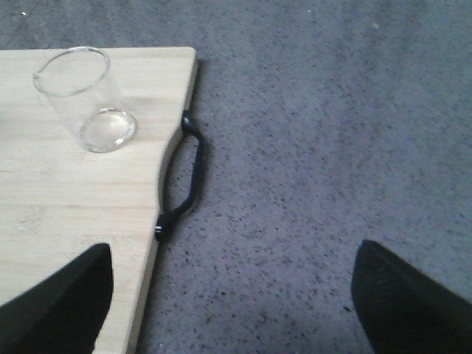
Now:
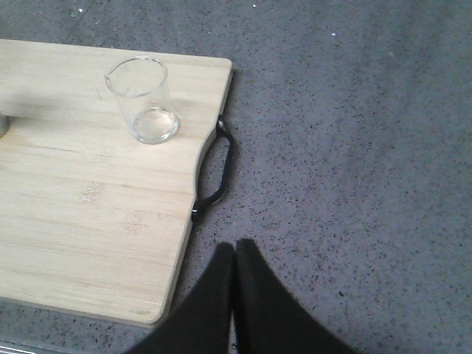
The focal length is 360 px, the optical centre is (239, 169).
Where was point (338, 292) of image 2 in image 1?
[343, 307]
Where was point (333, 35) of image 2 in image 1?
[309, 11]
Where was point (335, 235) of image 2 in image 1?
[332, 237]
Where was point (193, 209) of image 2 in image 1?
[157, 225]
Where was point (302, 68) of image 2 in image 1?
[277, 50]
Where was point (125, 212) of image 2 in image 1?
[71, 238]
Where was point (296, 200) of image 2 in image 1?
[282, 200]
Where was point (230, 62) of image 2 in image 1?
[194, 50]
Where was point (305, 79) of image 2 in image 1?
[281, 61]
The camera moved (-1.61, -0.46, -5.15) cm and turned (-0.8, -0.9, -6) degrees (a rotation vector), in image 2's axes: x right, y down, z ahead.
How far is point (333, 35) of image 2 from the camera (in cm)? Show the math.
Match in image 1: (309, 11)
Lens distortion: small
Corrected for the turn = (309, 11) rotated by (0.8, 0.9, 6) degrees = (332, 13)
Parallax in y = 13 − 35 = -22 px
Pixels from centre = 13 − 169 = -156 px
Depth = (focal length × move down − pixels from centre × move ahead) / parallax = (360 × (-0.46) − (-156) × (-5.15)) / (-22) = (-165.6 − 803.4) / (-22) = -969 / (-22) = 44.0 cm
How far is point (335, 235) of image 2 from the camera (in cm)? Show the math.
Match in image 1: (332, 237)
Lens distortion: small
Corrected for the turn = (332, 237) rotated by (0.8, 0.9, 6) degrees = (330, 242)
Parallax in y = 242 − 235 = 7 px, too small to triangulate
Depth ≈ 28.4 cm
